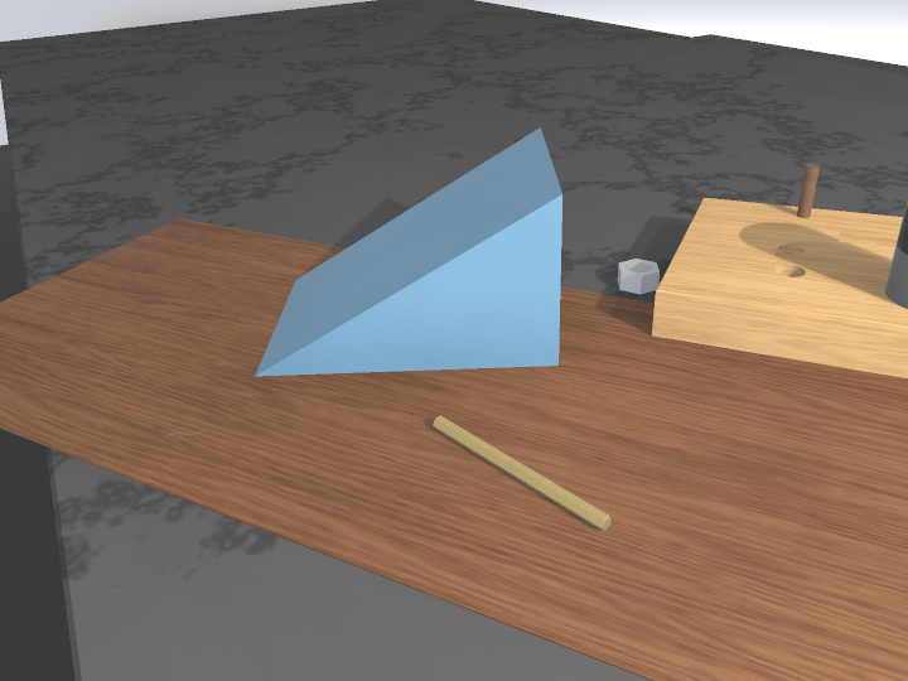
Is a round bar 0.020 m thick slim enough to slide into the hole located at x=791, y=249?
no
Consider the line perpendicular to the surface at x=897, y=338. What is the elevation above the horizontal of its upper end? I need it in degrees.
0
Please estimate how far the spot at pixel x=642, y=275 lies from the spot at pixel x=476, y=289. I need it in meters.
0.111
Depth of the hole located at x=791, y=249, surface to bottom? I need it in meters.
0.004
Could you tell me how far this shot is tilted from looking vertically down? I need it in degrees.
60
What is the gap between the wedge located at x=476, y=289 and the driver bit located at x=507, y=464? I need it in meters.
0.040
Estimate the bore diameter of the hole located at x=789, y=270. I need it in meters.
0.013
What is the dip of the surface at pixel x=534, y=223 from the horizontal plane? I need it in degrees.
90
